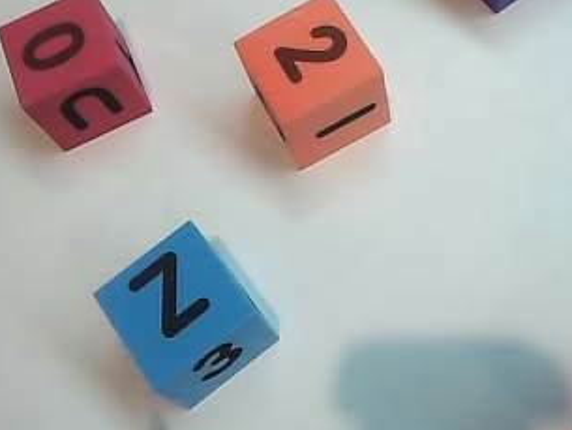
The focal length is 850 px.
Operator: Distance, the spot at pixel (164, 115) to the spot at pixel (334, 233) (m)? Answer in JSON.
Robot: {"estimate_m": 0.110}
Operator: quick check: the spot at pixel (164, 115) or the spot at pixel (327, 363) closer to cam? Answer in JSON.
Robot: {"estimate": "spot at pixel (327, 363)"}
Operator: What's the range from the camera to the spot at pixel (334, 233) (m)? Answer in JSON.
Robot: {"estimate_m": 0.395}
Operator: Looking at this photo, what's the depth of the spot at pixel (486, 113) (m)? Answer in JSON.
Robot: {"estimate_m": 0.402}
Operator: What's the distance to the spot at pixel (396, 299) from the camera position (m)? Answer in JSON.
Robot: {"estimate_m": 0.380}
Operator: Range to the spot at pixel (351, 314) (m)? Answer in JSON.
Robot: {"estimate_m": 0.381}
